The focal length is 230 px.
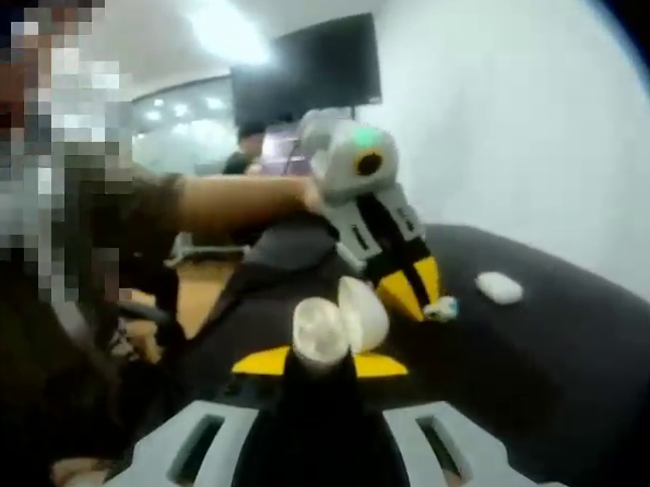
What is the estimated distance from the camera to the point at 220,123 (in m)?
2.20

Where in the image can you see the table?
[539, 353]

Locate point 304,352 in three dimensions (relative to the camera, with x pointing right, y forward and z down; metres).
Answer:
(-0.010, 0.106, 0.054)

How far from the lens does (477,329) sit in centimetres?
15.4

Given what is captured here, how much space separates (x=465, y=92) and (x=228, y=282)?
979mm

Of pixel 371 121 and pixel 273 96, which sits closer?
pixel 273 96

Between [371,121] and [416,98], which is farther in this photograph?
[371,121]

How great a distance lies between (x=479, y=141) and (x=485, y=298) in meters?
0.71

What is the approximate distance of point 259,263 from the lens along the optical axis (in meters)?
0.32

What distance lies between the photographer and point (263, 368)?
84 mm

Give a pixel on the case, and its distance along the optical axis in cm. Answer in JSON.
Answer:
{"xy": [337, 322], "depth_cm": 12.4}

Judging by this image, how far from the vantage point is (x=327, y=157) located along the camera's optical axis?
180 millimetres

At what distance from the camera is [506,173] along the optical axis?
0.54 m

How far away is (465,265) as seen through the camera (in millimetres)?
311

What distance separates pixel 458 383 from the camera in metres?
0.10

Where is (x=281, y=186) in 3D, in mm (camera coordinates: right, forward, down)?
(-56, 287, -74)

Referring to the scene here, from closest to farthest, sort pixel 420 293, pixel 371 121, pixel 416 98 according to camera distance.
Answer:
pixel 420 293, pixel 416 98, pixel 371 121

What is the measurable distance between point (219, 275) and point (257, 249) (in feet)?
6.44

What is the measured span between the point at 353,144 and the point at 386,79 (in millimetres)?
1580
